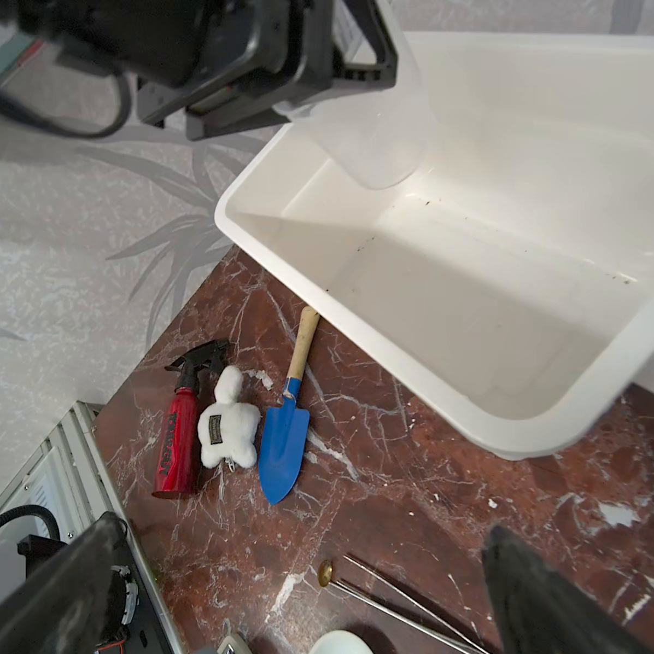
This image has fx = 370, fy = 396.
After applying np.flipud to the image, which would appear higher, the wooden handle or the white plush toy? Answer: The white plush toy.
If objects are stored in an array ordered by image column, with index 0 at the left, which gets the last index: the red spray bottle located at (180, 449) or the wooden handle? Answer: The wooden handle.
If the column index for the red spray bottle located at (180, 449) were accidentally copied from the wooden handle, would it be too small or too large, with columns numbered left to right? Answer: Too large.
If this photo were turned upside down, which would then appear lower in it: the red spray bottle located at (180, 449) or the wooden handle? Answer: The wooden handle.
Was the camera aimed too far left to have the white bin located at (511, 276) centred? Answer: Yes.
